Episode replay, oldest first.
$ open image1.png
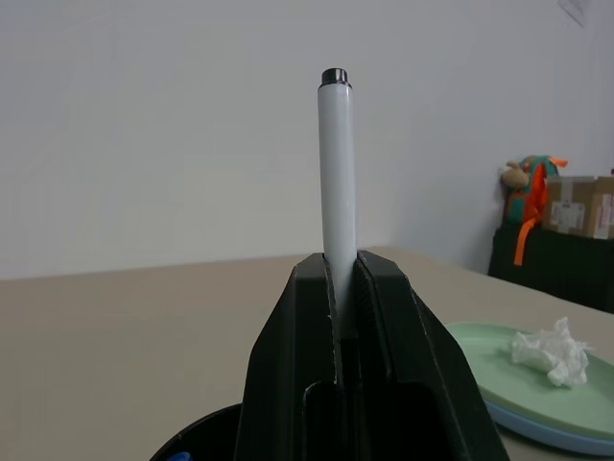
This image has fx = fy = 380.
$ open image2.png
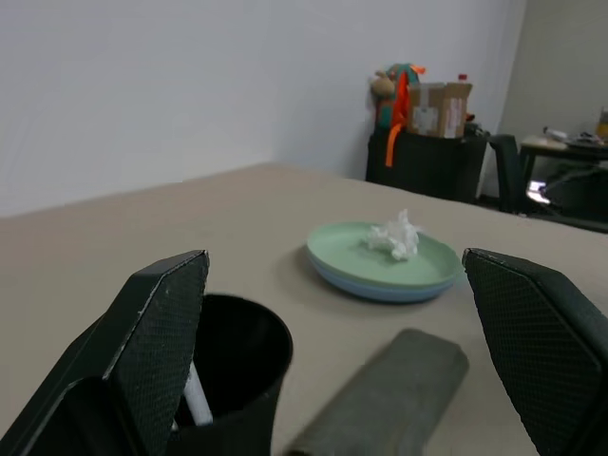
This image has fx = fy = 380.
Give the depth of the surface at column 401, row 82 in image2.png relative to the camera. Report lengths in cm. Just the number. 112.8
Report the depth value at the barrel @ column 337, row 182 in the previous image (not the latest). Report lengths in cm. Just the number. 8.9
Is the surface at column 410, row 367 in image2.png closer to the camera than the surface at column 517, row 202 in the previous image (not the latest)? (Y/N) Y
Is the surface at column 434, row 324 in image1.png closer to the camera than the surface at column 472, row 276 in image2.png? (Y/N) Y
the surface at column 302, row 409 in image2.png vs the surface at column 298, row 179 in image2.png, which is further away surface at column 298, row 179 in image2.png
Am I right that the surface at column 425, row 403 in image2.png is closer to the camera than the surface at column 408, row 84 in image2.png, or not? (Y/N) Y
